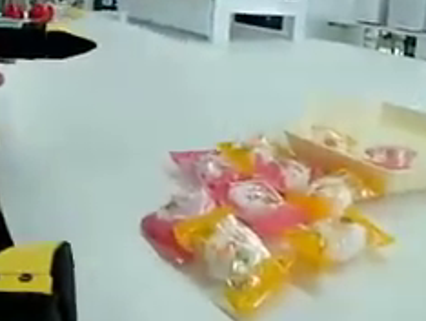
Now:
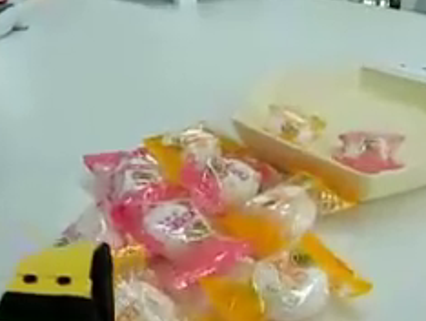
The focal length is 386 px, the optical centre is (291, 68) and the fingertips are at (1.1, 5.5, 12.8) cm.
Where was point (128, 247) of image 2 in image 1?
[222, 207]
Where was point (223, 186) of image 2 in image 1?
[286, 175]
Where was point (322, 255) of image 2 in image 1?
[359, 219]
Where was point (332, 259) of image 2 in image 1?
[366, 222]
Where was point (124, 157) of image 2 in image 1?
[203, 154]
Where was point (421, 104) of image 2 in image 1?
out of view
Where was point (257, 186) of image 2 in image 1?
[308, 178]
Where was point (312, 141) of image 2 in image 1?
[346, 151]
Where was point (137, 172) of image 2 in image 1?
[217, 163]
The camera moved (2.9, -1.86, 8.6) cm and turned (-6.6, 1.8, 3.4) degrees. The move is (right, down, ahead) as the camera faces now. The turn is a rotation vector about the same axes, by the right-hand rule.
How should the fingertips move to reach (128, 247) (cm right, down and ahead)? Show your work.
In image 1: (222, 207)
Lens distortion: too large to triangulate
Depth: about 15.3 cm
Right of the camera: about -7.6 cm
Down from the camera: about 8.2 cm
From the fingertips = (right, down, depth) - fingertips = (-7.6, 8.2, 15.3) - (1.1, 5.5, 12.8) = (-8.7, 2.7, 2.5) cm
Between the fingers? no
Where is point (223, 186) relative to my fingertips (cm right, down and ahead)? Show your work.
In image 1: (286, 175)
Lens distortion: small
Corrected for the turn = (286, 175) rotated by (6.6, -1.8, -3.4) degrees = (279, 129)
Parallax in y = 129 - 186 = -57 px
Pixels from centre = 129 - 68 = 61 px
Depth = (focal length * move down - pixels from centre * move ahead) / parallax = (386 * (-1.86) - 61 * 8.6) / (-57) = (-717.96 - 524.6) / (-57) = -1242.56 / (-57) = 21.8 cm
Right of the camera: about -4.1 cm
Down from the camera: about 7.0 cm
From the fingertips = (right, down, depth) - fingertips = (-4.1, 7.0, 21.8) - (1.1, 5.5, 12.8) = (-5.2, 1.5, 9.0) cm
Between the fingers? no
